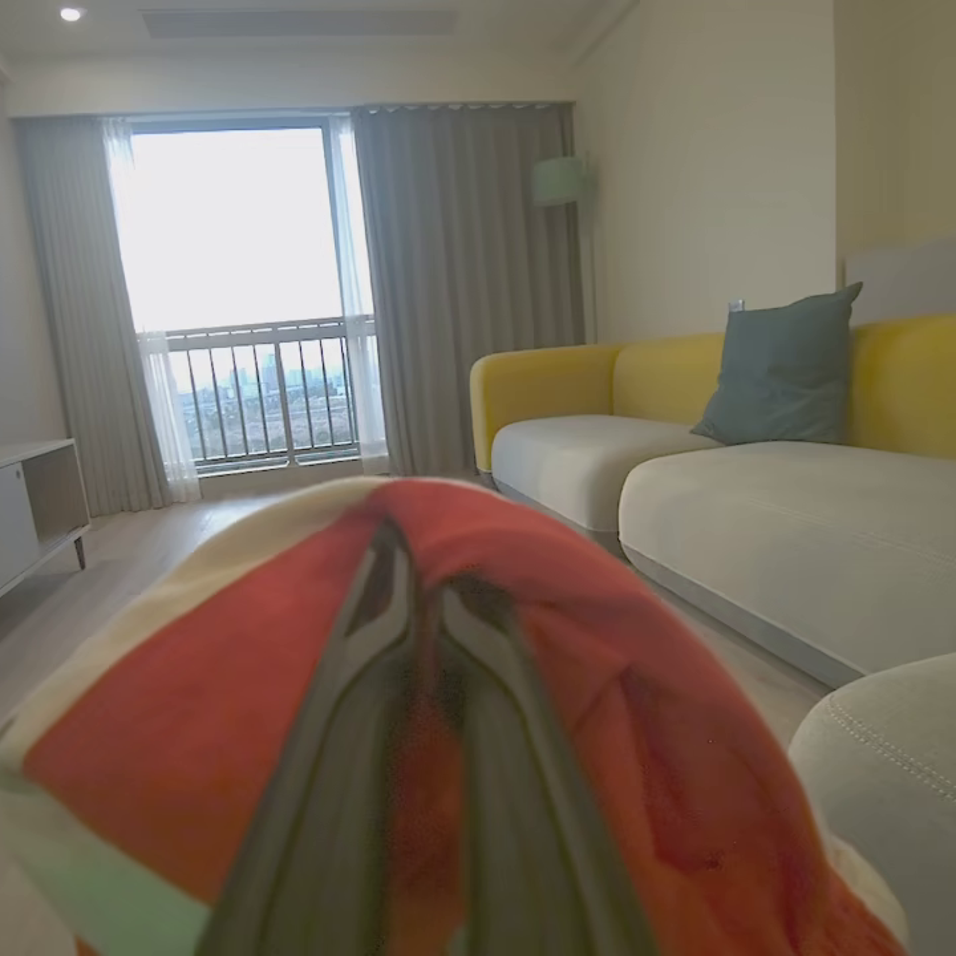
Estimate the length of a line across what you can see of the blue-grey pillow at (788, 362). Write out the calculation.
Real size ≈ 38.0 cm
Opposite edges: (722, 356), (850, 369)
Apparent size = √((850 − 722)² + (369 − 356)²) = 129 px
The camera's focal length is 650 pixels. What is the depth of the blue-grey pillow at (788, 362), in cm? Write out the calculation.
Depth = focal length × real size / apparent size = 650 × 38.0 / 129 = 191.5 cm
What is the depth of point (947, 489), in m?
1.099
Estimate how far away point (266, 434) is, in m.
3.761
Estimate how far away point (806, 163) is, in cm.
221.4
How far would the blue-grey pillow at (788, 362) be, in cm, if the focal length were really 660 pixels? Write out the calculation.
Depth = focal length × real size / apparent size = 660 × 38.0 / 129 = 194.4 cm
